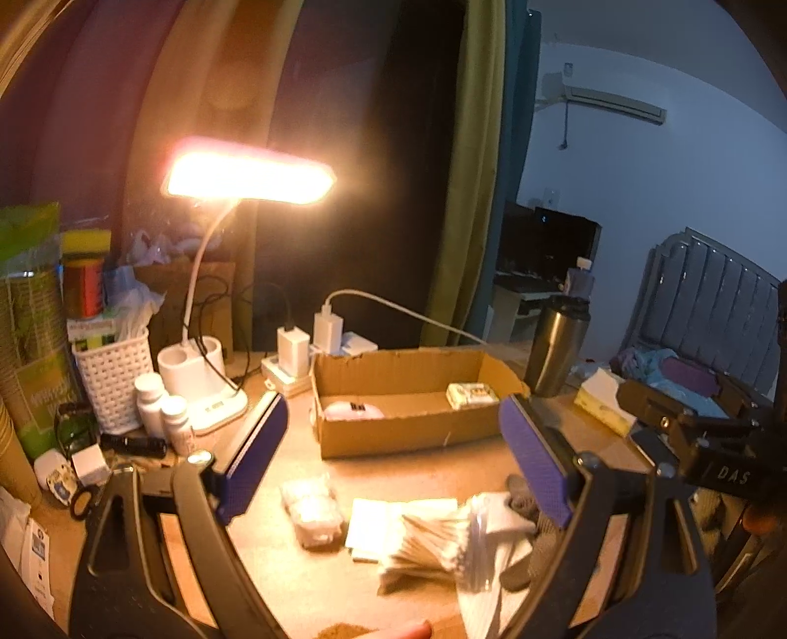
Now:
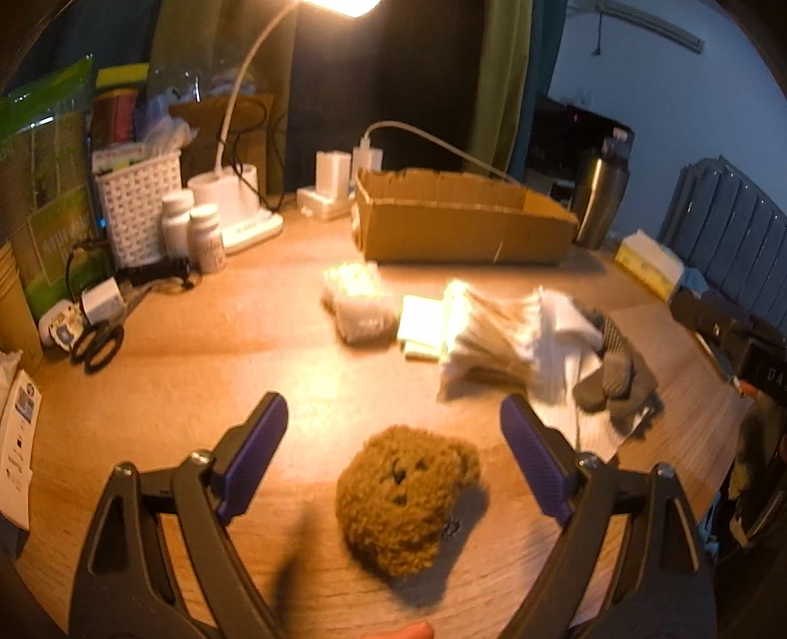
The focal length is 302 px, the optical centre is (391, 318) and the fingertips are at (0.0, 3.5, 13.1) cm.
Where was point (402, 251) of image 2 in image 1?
[355, 449]
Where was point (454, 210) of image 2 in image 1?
[400, 418]
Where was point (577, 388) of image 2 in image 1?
[503, 574]
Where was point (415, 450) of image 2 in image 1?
out of view
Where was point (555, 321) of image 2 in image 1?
[486, 524]
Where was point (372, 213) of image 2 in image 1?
[324, 426]
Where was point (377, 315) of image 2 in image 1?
[327, 531]
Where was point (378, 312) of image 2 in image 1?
[328, 529]
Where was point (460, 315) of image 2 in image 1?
[395, 537]
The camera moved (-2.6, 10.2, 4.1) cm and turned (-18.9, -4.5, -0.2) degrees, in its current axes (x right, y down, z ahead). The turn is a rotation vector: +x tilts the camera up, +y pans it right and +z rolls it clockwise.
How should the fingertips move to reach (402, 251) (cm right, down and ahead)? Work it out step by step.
Match in image 1: (355, 449)
Lens distortion: too large to triangulate
Estimated depth ~ 29.4 cm
Right of the camera = (x - centre x) * depth / focal length = (402 - 391) * 29.4 / 302 = 1.1 cm
Down from the camera = (y - centre y) * depth / focal length = (251 - 318) * 29.4 / 302 = -6.5 cm
Offset = (right, down, depth) - fingertips = (1.1, -6.5, 29.4) - (0.0, 3.5, 13.1) = (1.1, -10.0, 16.3) cm
Between the fingers? no
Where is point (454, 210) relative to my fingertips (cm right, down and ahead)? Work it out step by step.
Match in image 1: (400, 418)
Lens distortion: too large to triangulate
Estimated depth ~ 26.4 cm
Right of the camera ~ 5.8 cm
Down from the camera ~ -10.1 cm
Offset = (right, down, depth) - fingertips = (5.8, -10.1, 26.4) - (0.0, 3.5, 13.1) = (5.8, -13.6, 13.3) cm
Between the fingers? no
